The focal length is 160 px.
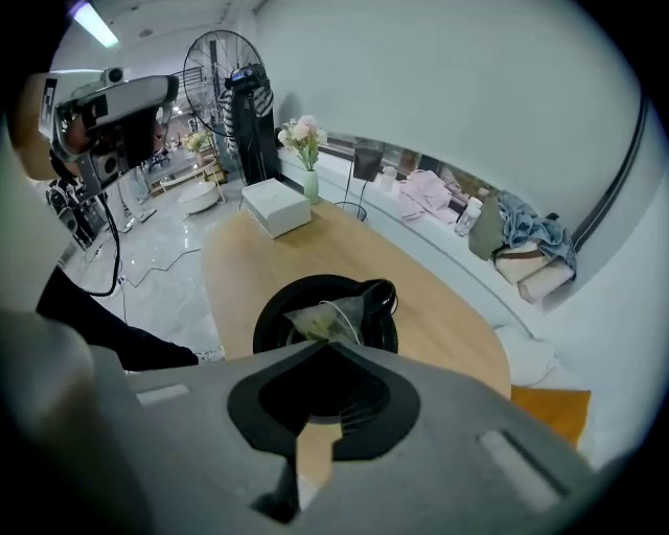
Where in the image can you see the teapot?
[275,312]

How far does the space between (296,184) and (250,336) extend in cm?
173.7

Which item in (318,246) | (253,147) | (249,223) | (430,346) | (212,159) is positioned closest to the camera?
(430,346)

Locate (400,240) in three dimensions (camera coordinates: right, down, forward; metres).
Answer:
(0.405, -0.144, 0.895)

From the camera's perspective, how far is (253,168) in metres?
1.377

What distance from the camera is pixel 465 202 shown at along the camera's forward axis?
76.5cm

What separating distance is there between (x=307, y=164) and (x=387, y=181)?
0.549 meters

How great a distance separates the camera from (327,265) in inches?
15.34

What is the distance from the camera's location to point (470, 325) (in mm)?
294

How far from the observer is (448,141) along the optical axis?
0.592 m

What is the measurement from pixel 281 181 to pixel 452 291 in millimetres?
2101

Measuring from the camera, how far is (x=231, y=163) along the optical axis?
1.819m

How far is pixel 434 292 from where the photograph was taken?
35.4 centimetres

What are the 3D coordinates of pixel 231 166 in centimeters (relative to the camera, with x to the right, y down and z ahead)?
(-150.6, -145.3, 186.0)

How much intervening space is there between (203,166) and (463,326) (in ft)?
6.438

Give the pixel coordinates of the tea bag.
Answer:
(324, 320)

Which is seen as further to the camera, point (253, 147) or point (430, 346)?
point (253, 147)

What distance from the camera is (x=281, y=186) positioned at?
0.504 m

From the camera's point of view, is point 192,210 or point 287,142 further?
point 192,210
